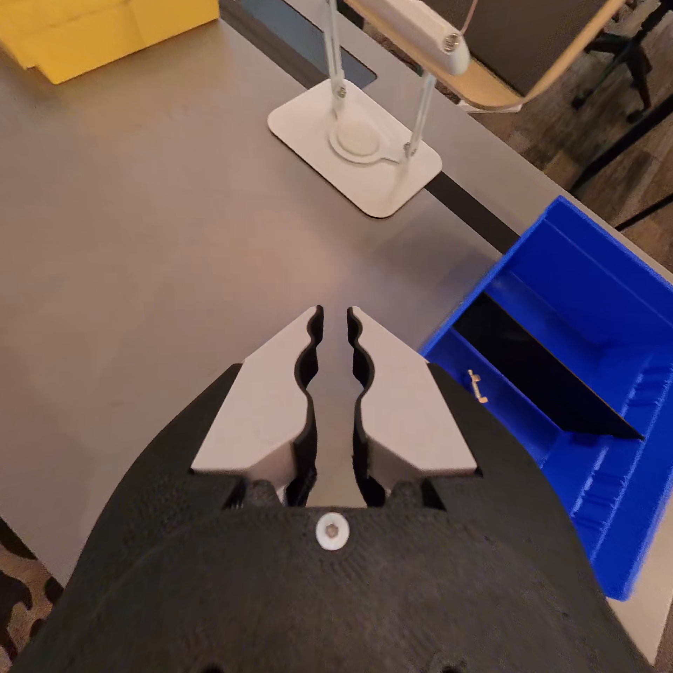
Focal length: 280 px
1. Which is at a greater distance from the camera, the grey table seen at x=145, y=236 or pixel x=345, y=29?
pixel x=345, y=29
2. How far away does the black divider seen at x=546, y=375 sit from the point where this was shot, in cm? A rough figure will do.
Roughly 29 centimeters.
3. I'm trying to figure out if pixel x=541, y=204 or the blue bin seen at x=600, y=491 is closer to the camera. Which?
The blue bin seen at x=600, y=491, by the look of it.
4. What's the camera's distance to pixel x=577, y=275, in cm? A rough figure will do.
It's 33 centimeters away.
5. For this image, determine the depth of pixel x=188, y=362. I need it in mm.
Roughly 292 millimeters.
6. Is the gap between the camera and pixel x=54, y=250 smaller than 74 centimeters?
yes
